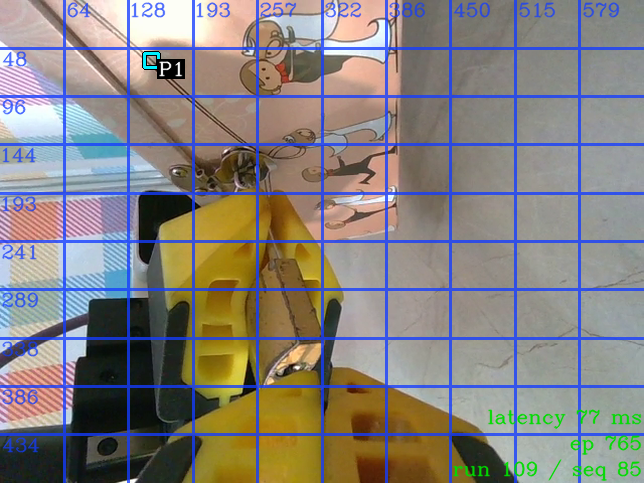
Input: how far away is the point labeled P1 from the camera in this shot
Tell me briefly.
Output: Approximately 96 millimeters.
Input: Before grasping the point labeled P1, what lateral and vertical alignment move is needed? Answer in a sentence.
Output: The offset is 42 millimeters left and 70 millimeters up.
